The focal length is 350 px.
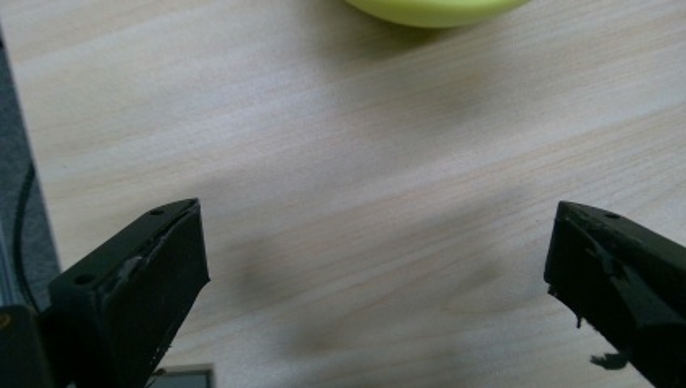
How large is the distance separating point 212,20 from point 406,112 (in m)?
0.07

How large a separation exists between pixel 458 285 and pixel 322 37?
0.10 meters

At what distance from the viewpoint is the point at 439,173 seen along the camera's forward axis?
4.61 inches

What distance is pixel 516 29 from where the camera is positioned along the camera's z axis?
0.393 feet

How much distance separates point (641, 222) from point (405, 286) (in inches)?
3.17

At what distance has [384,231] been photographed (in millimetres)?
116

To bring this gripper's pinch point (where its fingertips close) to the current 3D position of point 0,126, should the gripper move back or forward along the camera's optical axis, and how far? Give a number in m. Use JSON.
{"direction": "forward", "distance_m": 0.335}

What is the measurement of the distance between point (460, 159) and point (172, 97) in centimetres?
10.0

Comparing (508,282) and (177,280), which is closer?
(177,280)

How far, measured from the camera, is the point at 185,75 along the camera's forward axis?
0.396ft

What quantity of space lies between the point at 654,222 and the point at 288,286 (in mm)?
122

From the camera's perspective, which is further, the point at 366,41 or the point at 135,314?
the point at 366,41

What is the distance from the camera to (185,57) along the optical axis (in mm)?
121

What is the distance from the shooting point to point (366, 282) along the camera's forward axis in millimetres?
115

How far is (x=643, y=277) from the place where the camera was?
0.207ft

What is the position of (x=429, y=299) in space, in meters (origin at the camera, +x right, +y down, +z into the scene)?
(0.028, 0.034, 0.114)

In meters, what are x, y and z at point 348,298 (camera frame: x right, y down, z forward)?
(0.002, 0.034, 0.115)

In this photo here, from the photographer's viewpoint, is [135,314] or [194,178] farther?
[194,178]

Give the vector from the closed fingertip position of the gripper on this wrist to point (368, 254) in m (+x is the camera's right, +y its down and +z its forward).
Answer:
(-0.001, 0.012, 0.002)

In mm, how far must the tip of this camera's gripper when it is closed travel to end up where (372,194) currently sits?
8

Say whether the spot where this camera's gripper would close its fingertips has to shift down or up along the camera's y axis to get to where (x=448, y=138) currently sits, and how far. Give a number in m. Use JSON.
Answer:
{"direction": "up", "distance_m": 0.026}

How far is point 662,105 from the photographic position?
117mm

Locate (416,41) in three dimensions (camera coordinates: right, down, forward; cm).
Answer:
(2.5, -5.3, 12.0)

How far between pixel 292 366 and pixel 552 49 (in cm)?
13.7

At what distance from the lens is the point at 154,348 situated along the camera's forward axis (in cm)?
7.0
